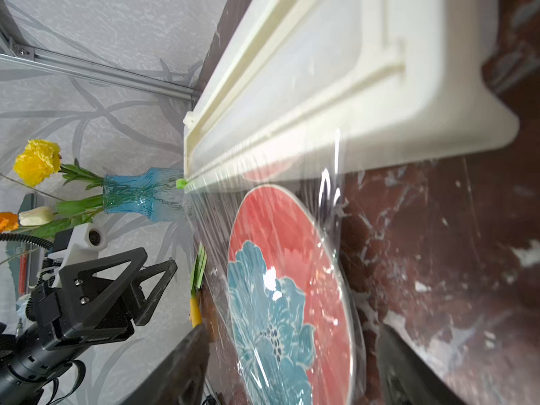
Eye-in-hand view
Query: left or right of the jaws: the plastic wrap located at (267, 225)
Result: left
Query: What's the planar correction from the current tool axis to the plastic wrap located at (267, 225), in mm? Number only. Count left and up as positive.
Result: (26, -38)
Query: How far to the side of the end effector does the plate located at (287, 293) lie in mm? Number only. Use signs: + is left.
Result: 4
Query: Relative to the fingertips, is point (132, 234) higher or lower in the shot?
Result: Higher
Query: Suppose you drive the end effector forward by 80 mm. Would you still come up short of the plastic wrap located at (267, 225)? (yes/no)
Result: Yes
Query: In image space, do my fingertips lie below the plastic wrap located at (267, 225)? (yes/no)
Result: Yes
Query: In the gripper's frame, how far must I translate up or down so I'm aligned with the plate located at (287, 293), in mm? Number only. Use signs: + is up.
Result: -82
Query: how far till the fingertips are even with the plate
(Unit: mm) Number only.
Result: 98
